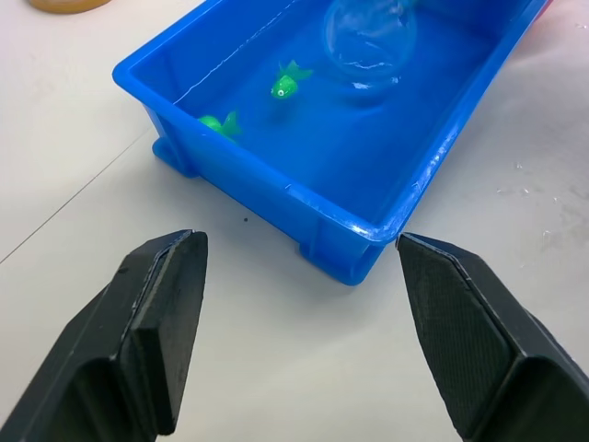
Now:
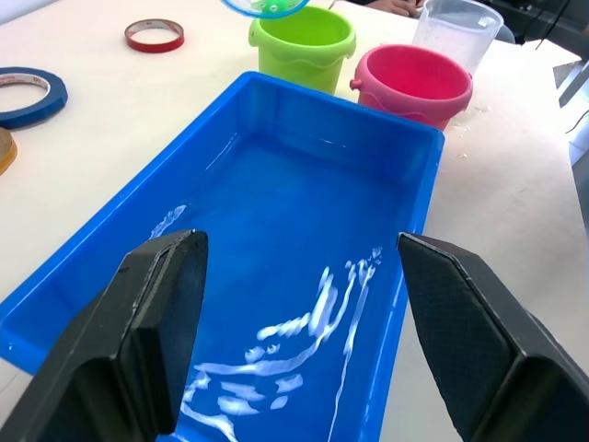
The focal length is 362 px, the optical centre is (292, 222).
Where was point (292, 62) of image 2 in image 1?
out of view
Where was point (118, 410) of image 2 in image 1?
on the gripper
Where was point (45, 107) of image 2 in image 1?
out of view
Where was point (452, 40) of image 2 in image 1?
out of view
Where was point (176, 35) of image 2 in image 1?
out of view
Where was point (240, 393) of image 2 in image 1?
hidden
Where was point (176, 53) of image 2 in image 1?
out of view
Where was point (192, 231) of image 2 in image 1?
on the gripper
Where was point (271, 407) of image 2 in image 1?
hidden
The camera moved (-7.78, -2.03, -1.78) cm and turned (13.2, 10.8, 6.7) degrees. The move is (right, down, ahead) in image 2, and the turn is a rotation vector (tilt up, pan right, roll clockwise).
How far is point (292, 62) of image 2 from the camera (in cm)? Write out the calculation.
Same point in image 1: out of view, so can't triangulate
Depth by eye ≈ 34.9 cm
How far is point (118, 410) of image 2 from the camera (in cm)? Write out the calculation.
Same point in image 1: it moves with the camera, so can't triangulate
Depth by eye ≈ 5.8 cm
